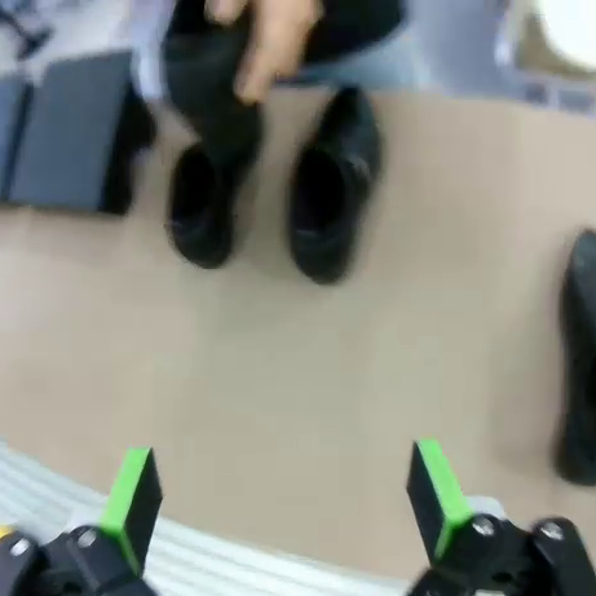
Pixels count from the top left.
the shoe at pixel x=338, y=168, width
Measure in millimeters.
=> Somewhere near 84 millimeters.
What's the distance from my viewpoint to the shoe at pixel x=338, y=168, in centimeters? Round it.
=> Looks like 49 centimeters.
